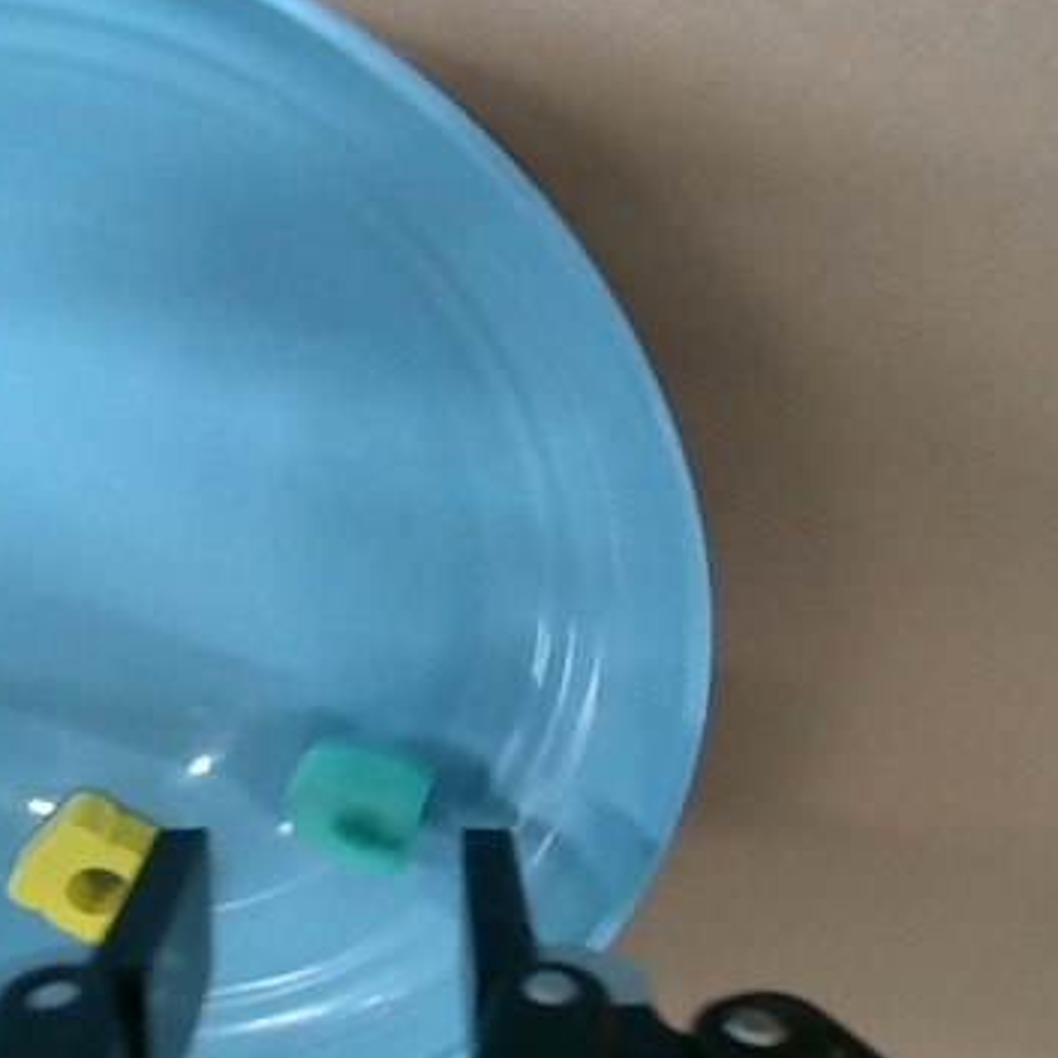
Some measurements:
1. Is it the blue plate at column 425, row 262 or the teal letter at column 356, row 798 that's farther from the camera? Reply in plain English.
Of the blue plate at column 425, row 262 and the teal letter at column 356, row 798, the more remote from the camera is the teal letter.
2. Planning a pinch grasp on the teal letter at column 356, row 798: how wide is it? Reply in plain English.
Side to side, the width of the teal letter at column 356, row 798 is about 0.8 inches.
